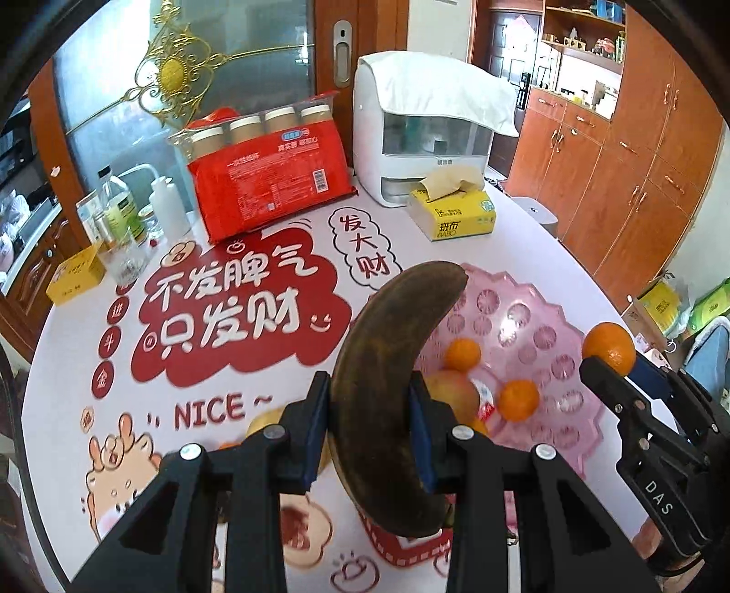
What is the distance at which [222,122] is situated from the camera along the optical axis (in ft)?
1.112

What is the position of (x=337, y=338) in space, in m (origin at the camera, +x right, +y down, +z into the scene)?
(-0.031, 0.034, 0.329)

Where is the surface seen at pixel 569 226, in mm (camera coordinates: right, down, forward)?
(1388, -563, 1458)

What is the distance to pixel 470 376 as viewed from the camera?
294 millimetres

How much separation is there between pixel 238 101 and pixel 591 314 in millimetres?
777

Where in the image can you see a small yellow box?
[75, 273]

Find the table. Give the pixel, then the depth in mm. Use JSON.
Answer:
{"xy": [296, 228], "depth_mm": 467}

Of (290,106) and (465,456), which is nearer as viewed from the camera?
(465,456)

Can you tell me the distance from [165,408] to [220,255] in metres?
0.267

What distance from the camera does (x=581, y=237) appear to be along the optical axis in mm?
1391

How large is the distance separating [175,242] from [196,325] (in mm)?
240

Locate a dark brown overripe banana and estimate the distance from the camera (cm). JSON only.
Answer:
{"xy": [387, 365], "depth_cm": 10.5}

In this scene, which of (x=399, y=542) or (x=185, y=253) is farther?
(x=185, y=253)

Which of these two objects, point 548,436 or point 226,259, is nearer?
point 548,436

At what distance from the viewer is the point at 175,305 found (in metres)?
0.354

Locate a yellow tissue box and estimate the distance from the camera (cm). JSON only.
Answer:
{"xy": [451, 214], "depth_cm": 41.9}

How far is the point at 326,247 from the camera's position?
43.4 cm

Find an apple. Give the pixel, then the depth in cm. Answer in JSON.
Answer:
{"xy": [450, 387], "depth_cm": 22.1}

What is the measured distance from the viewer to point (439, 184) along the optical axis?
428 mm

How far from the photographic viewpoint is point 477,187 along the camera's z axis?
0.437 m

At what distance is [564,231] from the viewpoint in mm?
1510

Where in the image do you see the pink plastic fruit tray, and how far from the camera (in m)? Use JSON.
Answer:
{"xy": [524, 319], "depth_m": 0.297}

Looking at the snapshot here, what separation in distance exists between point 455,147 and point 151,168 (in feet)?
1.866
